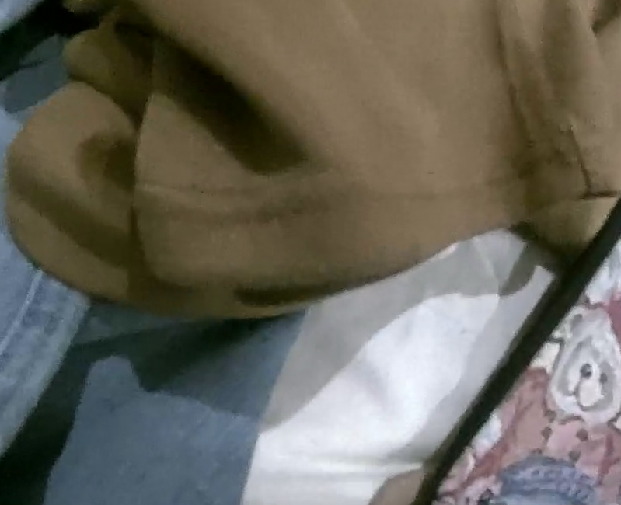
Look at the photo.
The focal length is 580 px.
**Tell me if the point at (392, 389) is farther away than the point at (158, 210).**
yep

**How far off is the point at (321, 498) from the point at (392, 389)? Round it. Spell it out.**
four centimetres

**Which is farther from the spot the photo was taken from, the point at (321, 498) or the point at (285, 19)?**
the point at (321, 498)

